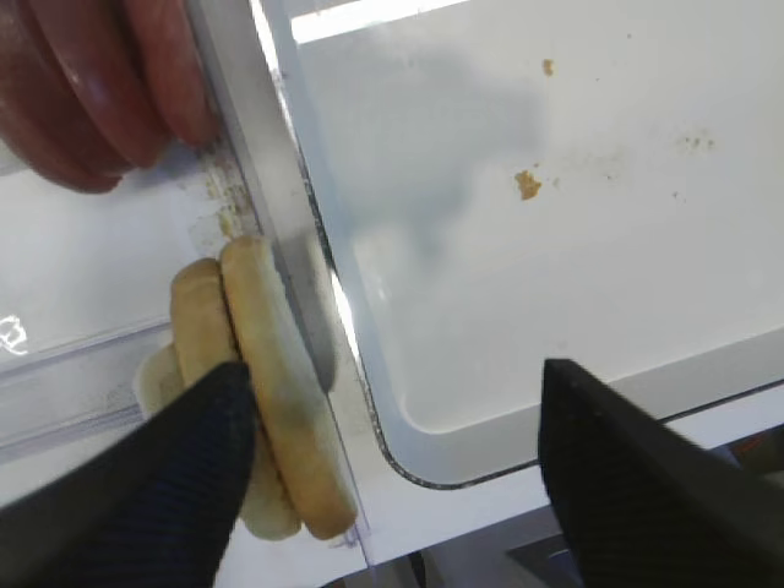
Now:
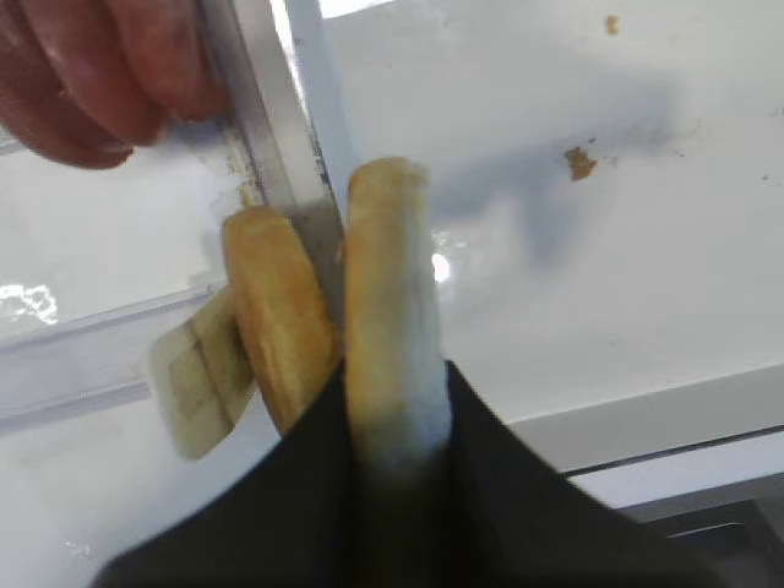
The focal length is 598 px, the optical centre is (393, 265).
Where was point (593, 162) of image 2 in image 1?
[538, 183]
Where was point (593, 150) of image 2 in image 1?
[538, 173]
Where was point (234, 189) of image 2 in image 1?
[213, 213]
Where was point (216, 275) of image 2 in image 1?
hidden
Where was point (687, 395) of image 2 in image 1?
[625, 384]
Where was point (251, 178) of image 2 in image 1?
[230, 202]
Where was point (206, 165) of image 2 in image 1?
[185, 192]
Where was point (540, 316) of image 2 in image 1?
[498, 322]
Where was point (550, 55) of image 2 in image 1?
[499, 92]
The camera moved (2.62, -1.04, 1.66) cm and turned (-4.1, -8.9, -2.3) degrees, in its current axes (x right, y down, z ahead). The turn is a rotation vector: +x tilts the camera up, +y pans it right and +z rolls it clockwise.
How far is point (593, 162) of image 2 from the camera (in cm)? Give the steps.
Match in image 1: (538, 183)
Lens distortion: small
Corrected for the turn = (538, 183) rotated by (4.1, 8.9, 2.3) degrees = (648, 142)
Disparity in x = 648 - 593 = 55 px
Pixels from centre = 648 - 393 = 255 px
Depth = (focal length × move right - pixels from centre × move ahead) / disparity = (598 × 2.62 - 255 × 1.66) / 55 = (1566.76 - 423.3) / 55 = 1143.46 / 55 = 20.8 cm
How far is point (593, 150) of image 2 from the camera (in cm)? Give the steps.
Match in image 1: (538, 173)
Lens distortion: small
Corrected for the turn = (538, 173) rotated by (4.1, 8.9, 2.3) degrees = (649, 131)
Disparity in x = 649 - 593 = 56 px
Pixels from centre = 649 - 393 = 256 px
Depth = (focal length × move right - pixels from centre × move ahead) / disparity = (598 × 2.62 - 256 × 1.66) / 56 = (1566.76 - 424.96) / 56 = 1141.8 / 56 = 20.4 cm
